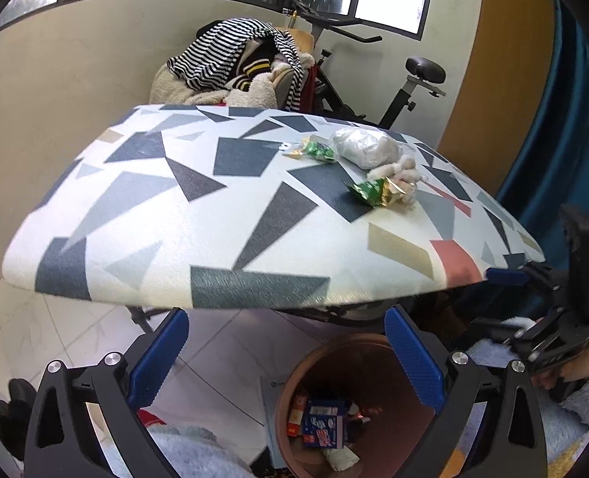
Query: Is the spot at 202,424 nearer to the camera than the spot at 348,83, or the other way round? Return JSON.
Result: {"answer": "spot at 202,424"}
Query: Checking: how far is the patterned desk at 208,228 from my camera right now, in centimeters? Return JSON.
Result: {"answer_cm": 22.4}
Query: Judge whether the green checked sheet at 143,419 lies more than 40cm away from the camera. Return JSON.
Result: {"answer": null}
